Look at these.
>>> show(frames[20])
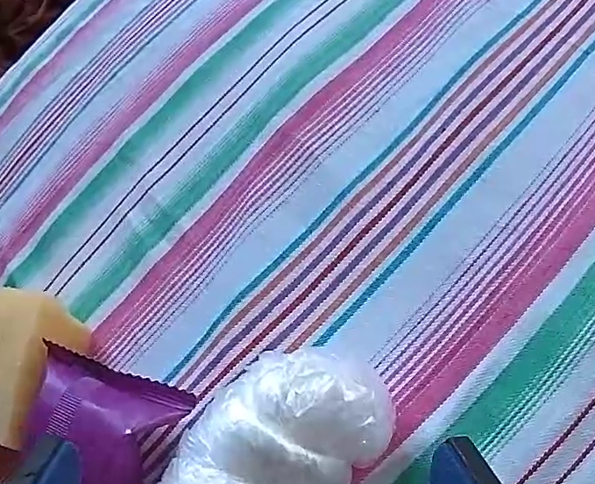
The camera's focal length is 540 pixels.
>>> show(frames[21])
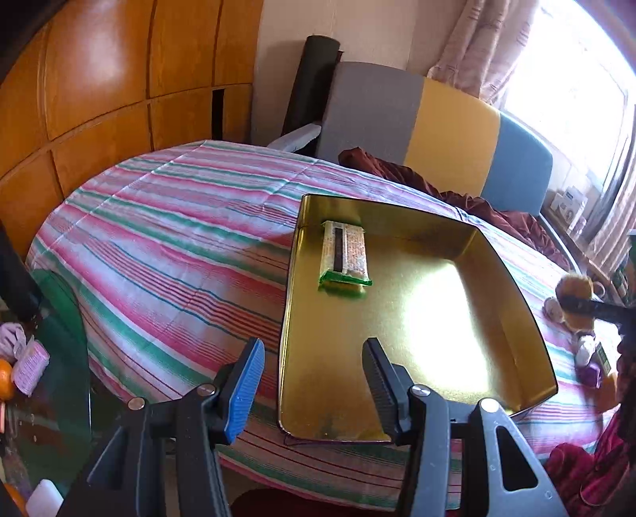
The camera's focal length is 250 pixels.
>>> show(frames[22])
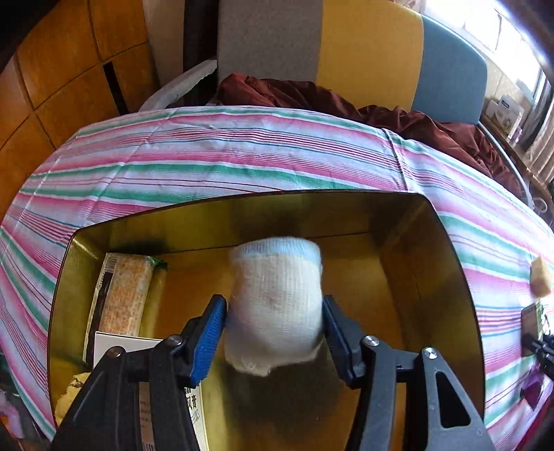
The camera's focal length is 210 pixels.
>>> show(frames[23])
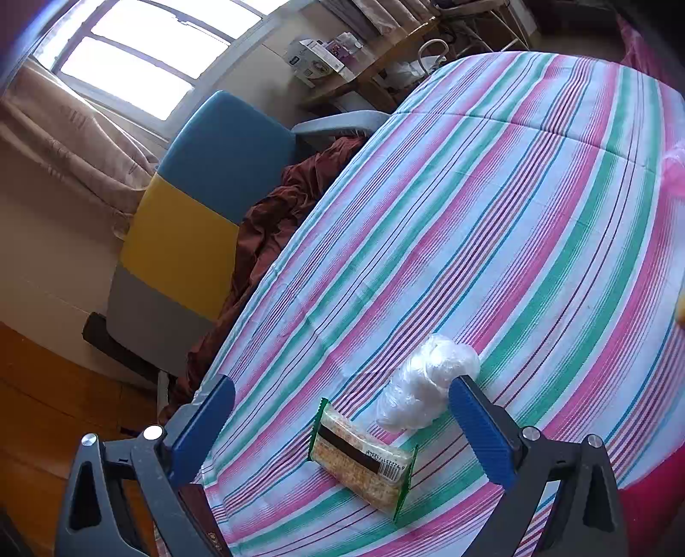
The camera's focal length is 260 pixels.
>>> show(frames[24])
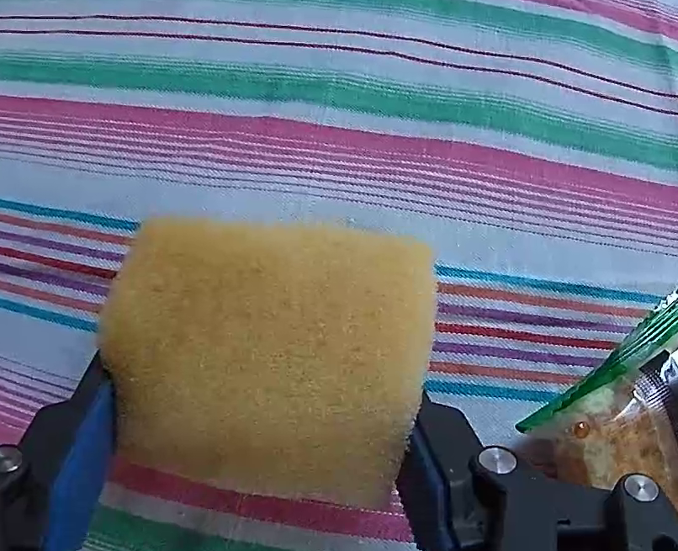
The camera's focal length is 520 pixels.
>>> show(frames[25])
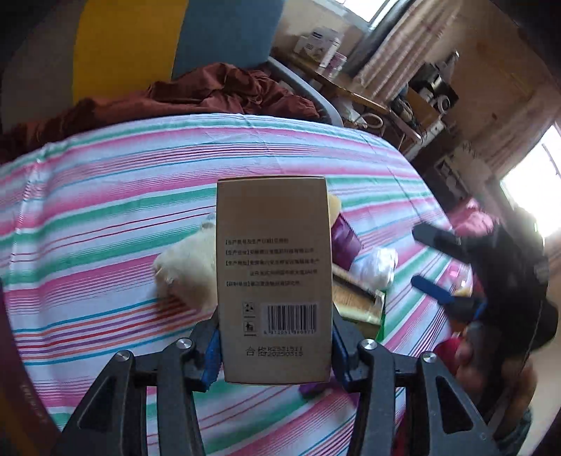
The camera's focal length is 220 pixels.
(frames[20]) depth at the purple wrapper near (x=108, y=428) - 14.2 cm
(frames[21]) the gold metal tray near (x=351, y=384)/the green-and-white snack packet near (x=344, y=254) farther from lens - The green-and-white snack packet
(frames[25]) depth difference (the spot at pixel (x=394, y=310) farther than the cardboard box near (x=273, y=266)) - 15.6 cm
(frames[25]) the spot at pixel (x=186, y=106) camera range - 28.4 cm
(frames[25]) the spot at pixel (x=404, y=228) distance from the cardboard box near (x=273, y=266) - 36.5 cm
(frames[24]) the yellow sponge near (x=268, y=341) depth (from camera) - 9.3 cm
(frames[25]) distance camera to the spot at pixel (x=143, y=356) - 6.9 cm
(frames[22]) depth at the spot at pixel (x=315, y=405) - 10.6 cm
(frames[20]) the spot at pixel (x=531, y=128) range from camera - 16.4 cm
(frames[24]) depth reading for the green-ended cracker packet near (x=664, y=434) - 10.4 cm
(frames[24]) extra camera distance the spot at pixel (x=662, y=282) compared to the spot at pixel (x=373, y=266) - 3.5 cm
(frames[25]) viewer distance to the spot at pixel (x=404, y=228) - 35.7 cm
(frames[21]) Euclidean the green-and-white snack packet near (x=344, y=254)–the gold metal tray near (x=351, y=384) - 13.9 cm
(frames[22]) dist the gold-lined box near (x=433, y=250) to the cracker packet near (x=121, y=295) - 21.8 cm
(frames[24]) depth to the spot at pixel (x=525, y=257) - 13.8 cm
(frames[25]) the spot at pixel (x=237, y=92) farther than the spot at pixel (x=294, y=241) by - 33.8 cm
